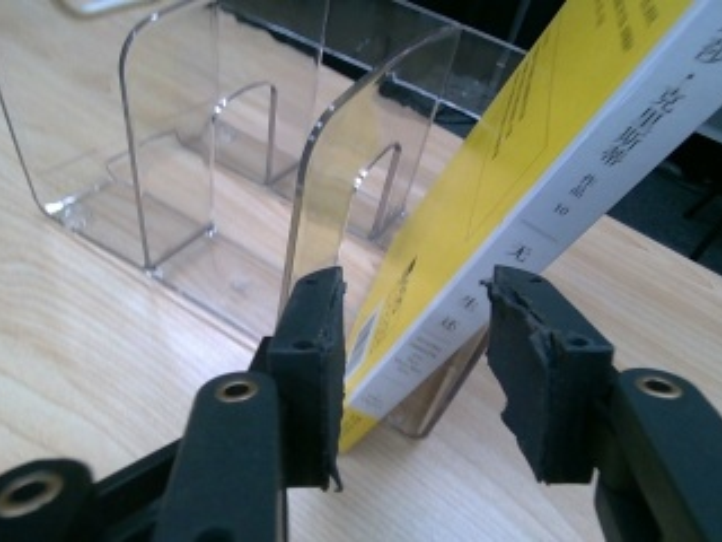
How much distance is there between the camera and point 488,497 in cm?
21.0

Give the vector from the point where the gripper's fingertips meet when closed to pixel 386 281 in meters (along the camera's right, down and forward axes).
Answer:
(-0.001, -0.002, 0.111)

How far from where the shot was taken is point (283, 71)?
0.945 ft

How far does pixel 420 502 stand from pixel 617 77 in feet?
0.575

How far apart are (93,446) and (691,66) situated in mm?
224

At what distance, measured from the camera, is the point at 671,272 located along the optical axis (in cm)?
34.5

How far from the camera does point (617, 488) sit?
67 mm

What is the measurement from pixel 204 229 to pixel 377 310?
0.432 feet

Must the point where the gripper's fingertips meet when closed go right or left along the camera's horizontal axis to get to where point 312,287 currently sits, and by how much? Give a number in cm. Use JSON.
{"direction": "left", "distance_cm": 2.2}

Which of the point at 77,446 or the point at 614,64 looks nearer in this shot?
the point at 614,64

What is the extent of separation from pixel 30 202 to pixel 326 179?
194 mm

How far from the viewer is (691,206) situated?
158.4cm

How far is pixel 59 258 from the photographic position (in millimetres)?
256

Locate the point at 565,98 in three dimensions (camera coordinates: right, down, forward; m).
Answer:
(0.049, -0.041, 0.115)

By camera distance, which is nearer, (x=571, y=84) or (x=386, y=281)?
(x=571, y=84)

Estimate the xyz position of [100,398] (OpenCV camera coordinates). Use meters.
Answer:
(-0.110, 0.054, 0.210)

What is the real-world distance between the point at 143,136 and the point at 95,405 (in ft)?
0.378

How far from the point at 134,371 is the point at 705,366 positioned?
0.315m

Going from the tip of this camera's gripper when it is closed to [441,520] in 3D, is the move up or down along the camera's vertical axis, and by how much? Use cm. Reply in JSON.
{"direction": "down", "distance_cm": 9.6}

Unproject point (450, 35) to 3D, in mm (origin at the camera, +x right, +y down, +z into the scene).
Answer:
(44, -115, 236)

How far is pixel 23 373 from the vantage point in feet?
0.692

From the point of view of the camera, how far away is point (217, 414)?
6.2 centimetres

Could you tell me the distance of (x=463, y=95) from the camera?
0.844ft

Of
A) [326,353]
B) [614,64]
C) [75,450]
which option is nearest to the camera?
[326,353]

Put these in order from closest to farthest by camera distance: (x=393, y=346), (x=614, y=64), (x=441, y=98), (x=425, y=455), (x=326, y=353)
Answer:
(x=326, y=353), (x=614, y=64), (x=393, y=346), (x=425, y=455), (x=441, y=98)

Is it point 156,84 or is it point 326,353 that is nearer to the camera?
point 326,353

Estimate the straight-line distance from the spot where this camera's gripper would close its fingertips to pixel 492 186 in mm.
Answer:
46
